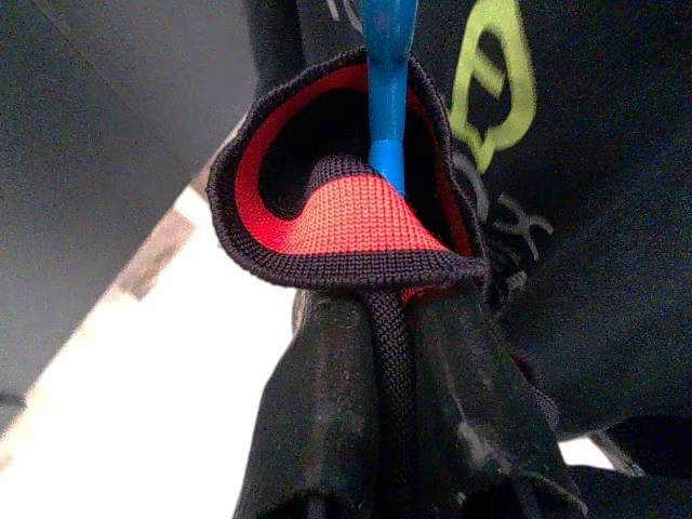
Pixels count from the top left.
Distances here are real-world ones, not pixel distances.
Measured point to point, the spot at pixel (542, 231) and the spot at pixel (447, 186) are 0.11 m apart.
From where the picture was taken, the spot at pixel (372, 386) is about 0.06 m away.
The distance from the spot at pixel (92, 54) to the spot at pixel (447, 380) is 0.50 m.
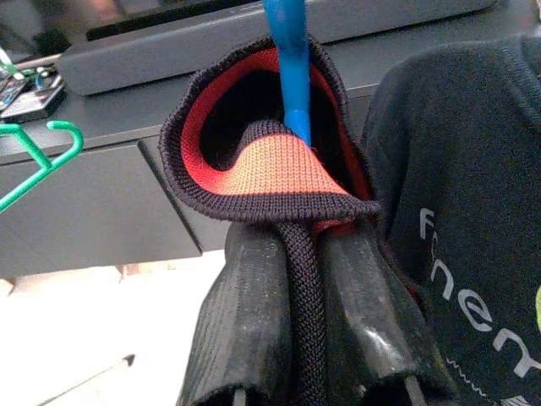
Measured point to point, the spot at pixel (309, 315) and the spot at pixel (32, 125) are 0.85 m apart.
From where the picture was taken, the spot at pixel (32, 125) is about 0.72 m away.
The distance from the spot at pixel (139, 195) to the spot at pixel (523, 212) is 0.66 m.
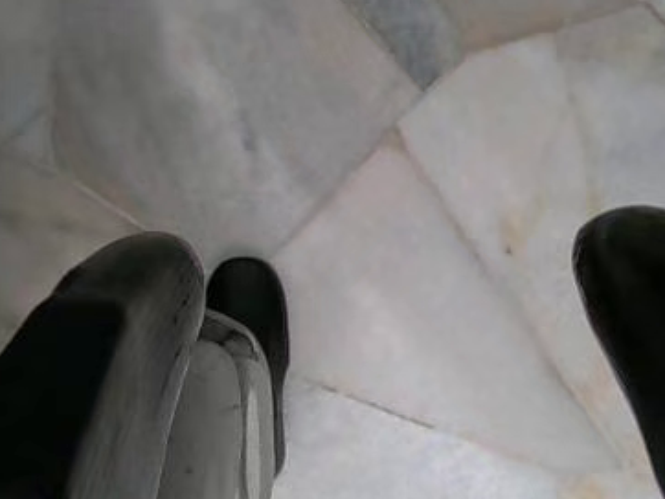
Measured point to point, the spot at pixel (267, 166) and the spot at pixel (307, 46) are 0.11 m apart.
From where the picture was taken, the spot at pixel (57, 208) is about 0.64 m away.
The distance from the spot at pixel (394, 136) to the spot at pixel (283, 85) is 0.10 m.
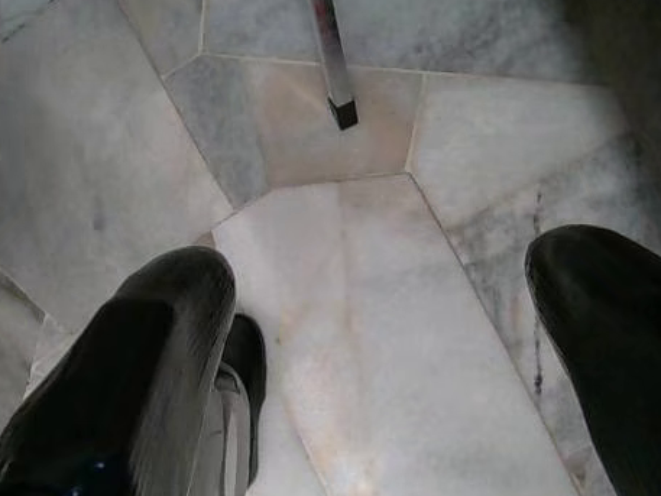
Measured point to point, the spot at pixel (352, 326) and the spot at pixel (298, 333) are 0.06 m apart.
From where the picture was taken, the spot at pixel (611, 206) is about 0.67 m away.
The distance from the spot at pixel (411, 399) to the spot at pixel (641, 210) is 0.33 m.
